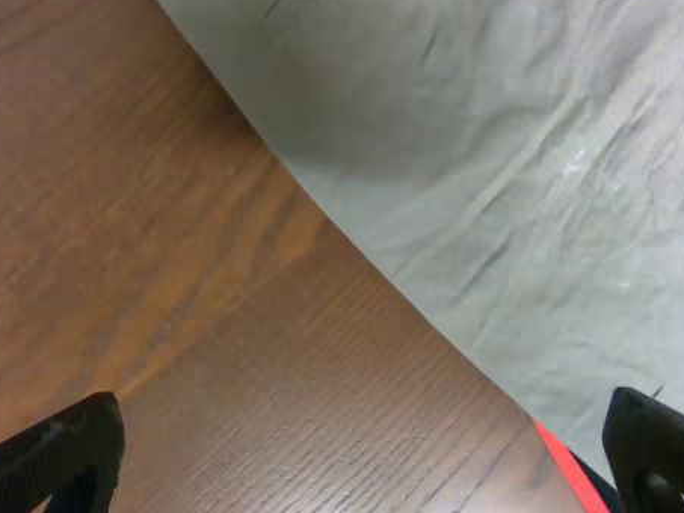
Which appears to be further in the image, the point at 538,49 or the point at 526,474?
the point at 526,474

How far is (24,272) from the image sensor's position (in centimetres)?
26.9

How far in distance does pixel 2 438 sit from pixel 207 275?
0.446 feet

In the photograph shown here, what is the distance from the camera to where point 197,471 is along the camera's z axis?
0.856ft

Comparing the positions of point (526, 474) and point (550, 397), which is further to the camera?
point (526, 474)

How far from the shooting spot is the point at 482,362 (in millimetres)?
239

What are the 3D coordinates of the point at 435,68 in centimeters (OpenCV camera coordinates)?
(4.7, -9.4, 24.3)

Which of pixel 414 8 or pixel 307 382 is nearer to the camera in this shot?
pixel 414 8

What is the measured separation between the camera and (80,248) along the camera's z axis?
0.270 metres

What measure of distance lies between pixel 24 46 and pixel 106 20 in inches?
1.85

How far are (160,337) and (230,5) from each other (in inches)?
7.05

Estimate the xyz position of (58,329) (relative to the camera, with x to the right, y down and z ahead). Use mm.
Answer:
(-152, 39, 267)

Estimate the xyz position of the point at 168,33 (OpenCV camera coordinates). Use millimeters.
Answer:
(-99, -127, 280)

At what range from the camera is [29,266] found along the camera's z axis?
0.882 feet

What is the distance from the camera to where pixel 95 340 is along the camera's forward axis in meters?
0.266

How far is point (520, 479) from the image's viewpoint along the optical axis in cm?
26.1

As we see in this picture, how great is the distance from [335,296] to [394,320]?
0.035 m

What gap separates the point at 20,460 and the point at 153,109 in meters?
0.238

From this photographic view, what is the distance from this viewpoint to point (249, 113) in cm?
26.1

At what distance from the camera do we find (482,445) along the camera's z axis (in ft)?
0.861

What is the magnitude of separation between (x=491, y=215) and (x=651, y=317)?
0.098 meters
